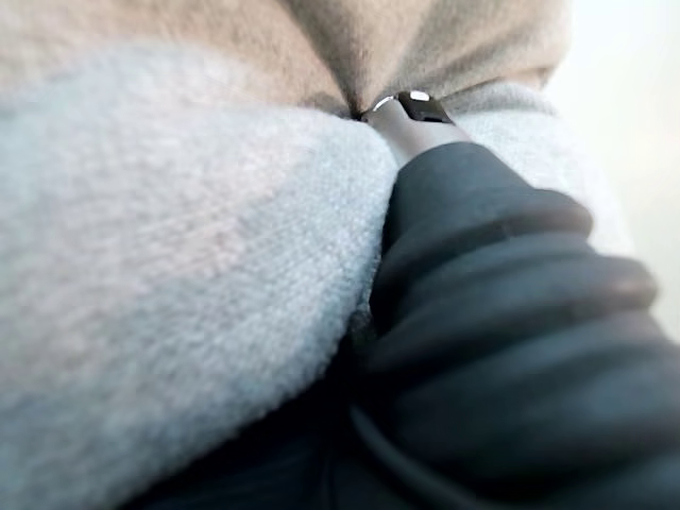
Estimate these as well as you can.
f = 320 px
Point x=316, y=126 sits eight centimetres from the camera.
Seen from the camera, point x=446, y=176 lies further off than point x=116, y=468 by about three centimetres.
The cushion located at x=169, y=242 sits five centimetres from the camera.
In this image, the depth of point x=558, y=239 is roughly six centimetres.
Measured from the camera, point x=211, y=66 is six centimetres away.
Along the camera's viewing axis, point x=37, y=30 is four centimetres out.
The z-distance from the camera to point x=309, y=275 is six centimetres.
